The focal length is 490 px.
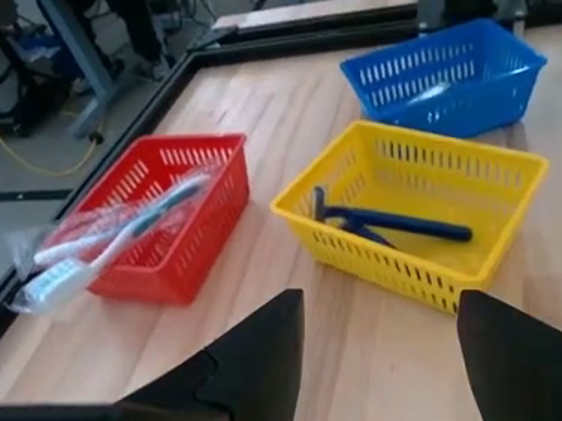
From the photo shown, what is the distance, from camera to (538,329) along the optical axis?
0.077 m

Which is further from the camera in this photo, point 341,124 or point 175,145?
point 341,124

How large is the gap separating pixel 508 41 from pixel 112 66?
2.905m

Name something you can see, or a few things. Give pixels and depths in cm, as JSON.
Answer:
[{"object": "dark blue razor", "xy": [395, 221], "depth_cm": 33.5}]

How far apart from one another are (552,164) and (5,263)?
2.080 metres

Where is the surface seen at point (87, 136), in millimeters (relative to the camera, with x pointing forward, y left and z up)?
(2657, 991, 379)

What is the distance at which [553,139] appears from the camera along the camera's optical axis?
0.384 meters

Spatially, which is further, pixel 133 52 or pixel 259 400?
pixel 133 52

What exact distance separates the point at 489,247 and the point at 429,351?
0.300 ft

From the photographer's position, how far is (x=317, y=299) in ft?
1.088

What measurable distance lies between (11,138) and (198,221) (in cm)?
287.9

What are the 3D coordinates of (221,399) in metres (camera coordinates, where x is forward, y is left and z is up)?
(0.061, 0.007, -0.024)

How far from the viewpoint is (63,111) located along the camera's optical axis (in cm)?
295.3

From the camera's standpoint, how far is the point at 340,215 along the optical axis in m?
0.349

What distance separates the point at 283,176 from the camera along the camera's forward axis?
451 millimetres

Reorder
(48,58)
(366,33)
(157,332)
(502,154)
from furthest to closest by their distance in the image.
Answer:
1. (48,58)
2. (366,33)
3. (157,332)
4. (502,154)

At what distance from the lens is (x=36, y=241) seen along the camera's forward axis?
0.348 metres

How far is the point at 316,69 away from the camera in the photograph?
0.596 m
